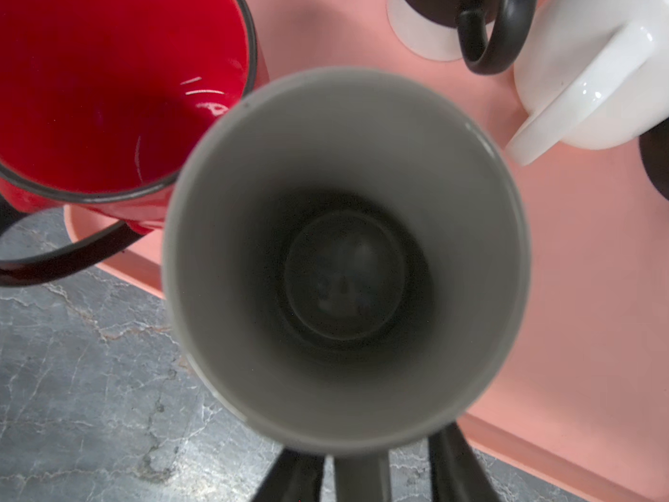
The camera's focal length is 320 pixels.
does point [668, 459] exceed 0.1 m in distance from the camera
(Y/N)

Y

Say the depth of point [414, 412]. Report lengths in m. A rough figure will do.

about 0.07 m

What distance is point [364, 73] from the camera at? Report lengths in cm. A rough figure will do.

about 7 cm

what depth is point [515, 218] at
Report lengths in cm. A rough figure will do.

about 7 cm

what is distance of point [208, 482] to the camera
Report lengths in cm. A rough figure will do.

about 18 cm

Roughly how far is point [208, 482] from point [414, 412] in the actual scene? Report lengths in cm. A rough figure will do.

about 15 cm

